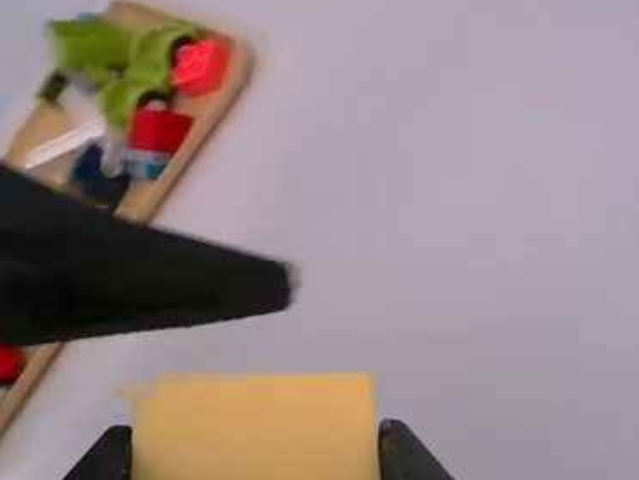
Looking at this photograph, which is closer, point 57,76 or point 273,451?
point 273,451

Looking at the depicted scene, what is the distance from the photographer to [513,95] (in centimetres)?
32.6

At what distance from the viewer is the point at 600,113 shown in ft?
0.972

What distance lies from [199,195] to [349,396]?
14.06 inches

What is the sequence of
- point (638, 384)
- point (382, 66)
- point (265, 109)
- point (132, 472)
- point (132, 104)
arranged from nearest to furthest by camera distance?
point (132, 472), point (638, 384), point (382, 66), point (265, 109), point (132, 104)

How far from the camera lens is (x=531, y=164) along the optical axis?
1.000ft

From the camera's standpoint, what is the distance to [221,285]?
13.0 centimetres

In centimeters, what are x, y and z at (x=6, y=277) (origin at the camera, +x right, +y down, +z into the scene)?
(-6.5, 0.8, 13.5)

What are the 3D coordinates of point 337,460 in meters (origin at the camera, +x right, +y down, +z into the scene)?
(0.002, 0.029, 0.090)

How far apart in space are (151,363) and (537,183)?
237 millimetres

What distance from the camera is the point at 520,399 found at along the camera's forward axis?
0.869 ft

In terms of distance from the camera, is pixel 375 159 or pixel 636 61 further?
pixel 375 159

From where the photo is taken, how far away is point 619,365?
250 millimetres

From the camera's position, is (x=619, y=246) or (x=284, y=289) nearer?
(x=284, y=289)

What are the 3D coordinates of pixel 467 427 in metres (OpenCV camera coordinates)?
(0.056, 0.072, 0.272)

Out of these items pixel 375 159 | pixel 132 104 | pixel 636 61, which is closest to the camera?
pixel 636 61

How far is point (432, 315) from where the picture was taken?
30.2 cm

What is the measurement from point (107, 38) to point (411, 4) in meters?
0.279

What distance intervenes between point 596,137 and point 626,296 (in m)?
0.072

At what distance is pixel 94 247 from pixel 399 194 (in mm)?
237

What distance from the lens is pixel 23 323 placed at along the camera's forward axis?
0.146 meters

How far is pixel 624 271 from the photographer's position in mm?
263

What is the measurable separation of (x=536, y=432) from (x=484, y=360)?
3.4 cm
